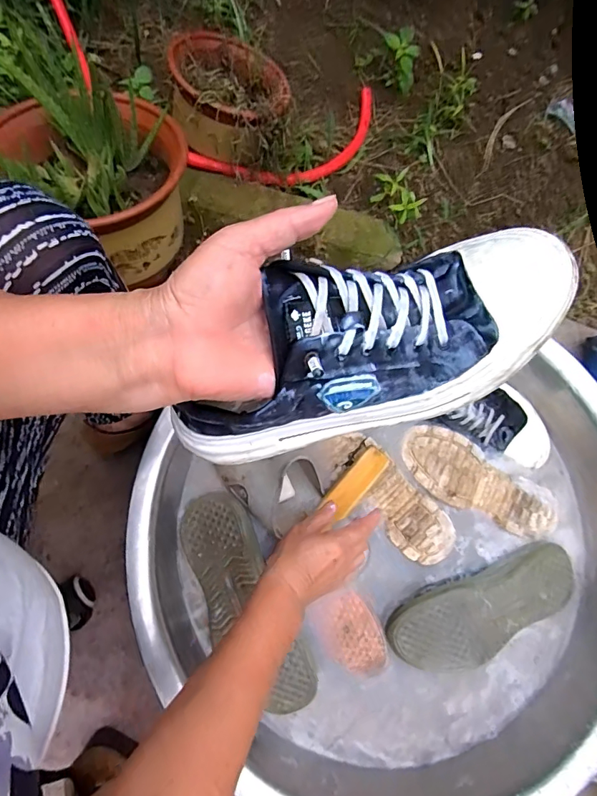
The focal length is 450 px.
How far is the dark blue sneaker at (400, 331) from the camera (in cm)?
28.7
